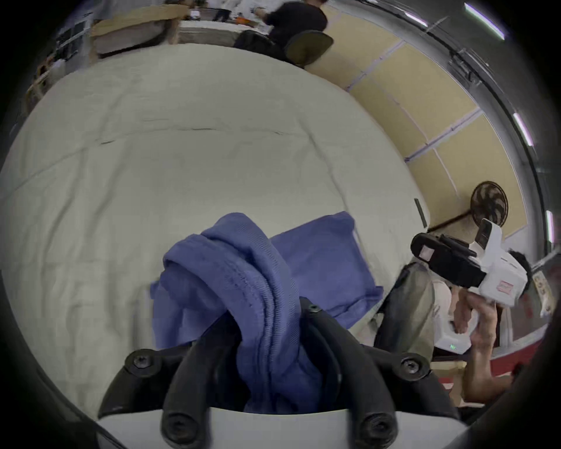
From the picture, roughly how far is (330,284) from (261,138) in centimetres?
29.0

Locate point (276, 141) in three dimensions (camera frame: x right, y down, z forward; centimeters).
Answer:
(-0.9, -17.2, 31.4)

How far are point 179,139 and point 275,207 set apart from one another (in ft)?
0.645

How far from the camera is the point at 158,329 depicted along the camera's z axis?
0.393ft

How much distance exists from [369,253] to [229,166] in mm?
325

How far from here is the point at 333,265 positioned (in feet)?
0.849

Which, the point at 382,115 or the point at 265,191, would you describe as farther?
the point at 382,115

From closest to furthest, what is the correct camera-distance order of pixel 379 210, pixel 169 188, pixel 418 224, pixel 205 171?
pixel 169 188 < pixel 205 171 < pixel 379 210 < pixel 418 224

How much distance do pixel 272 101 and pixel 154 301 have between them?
501 mm

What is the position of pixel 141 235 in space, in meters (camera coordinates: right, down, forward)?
(-0.166, 0.012, 0.153)

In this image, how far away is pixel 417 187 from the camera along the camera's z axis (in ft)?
2.668

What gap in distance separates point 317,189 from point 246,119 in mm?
212

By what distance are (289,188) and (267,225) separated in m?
0.085

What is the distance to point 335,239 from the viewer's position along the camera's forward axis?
280mm

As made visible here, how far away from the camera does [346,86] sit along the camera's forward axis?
1.278 meters

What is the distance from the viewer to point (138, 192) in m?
0.164

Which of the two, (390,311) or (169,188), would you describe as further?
(390,311)

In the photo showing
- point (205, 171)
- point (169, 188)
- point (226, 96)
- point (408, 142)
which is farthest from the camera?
point (408, 142)

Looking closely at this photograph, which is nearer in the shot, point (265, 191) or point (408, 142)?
point (265, 191)

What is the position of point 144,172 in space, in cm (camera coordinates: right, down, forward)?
(-19.1, -7.4, 17.4)

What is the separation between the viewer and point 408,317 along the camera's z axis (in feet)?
0.907

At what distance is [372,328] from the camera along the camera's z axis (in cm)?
29.8

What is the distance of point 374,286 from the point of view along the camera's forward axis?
0.933 feet
